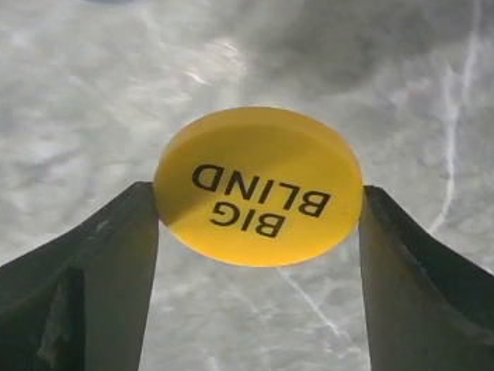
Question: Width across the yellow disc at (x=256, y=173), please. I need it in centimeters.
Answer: 4.8

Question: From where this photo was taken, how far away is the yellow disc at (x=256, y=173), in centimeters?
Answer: 13.7

